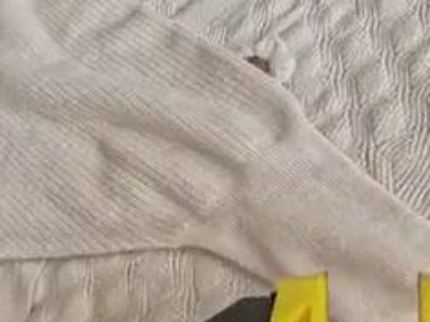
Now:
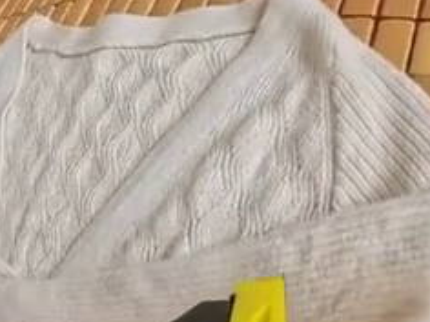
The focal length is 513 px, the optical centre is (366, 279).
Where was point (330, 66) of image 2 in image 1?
out of view
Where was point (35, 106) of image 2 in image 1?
out of view
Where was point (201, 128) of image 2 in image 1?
out of view
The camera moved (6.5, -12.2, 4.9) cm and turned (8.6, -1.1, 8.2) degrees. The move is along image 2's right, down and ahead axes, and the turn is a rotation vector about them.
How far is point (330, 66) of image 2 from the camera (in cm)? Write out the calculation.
Match in image 1: out of view, so can't triangulate
Estimated depth ≈ 28.0 cm
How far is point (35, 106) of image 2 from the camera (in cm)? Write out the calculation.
Match in image 1: out of view, so can't triangulate
Estimated depth ≈ 35.1 cm
